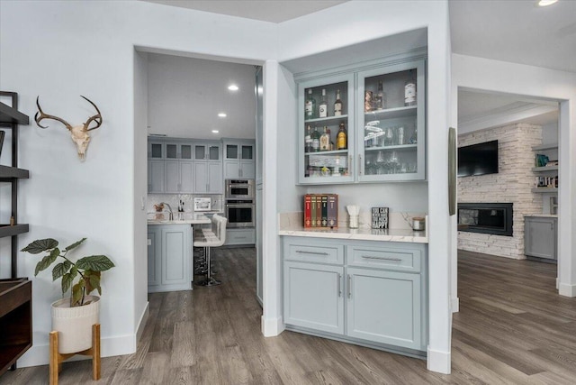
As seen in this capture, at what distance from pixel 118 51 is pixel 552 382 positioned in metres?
3.75

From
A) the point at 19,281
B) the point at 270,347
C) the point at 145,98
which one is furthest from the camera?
the point at 145,98

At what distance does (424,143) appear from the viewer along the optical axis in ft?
8.78

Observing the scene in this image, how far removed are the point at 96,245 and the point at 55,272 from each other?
403 millimetres

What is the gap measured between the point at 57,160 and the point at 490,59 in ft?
14.4

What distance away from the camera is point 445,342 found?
231 centimetres

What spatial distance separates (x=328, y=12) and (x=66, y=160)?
2303 mm

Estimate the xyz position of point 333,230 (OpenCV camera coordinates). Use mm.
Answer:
(391, 325, 2959)

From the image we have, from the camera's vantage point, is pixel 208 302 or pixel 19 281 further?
pixel 208 302

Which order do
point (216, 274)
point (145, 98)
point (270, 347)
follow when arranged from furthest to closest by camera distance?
point (216, 274) → point (145, 98) → point (270, 347)

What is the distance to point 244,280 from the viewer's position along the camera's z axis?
4969 millimetres

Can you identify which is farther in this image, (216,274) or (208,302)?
(216,274)

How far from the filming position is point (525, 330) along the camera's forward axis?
10.0ft

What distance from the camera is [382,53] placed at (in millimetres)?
2783

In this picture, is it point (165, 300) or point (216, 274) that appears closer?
point (165, 300)

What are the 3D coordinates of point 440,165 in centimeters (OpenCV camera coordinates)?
(104, -18, 234)

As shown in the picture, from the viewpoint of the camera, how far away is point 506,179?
6805mm

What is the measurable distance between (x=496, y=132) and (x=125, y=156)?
7.10m

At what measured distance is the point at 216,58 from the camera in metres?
2.90

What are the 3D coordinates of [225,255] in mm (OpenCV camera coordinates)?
(-1311, 1320, 7203)

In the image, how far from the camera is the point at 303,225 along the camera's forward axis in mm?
3303

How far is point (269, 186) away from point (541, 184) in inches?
246

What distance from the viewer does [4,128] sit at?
7.80 feet
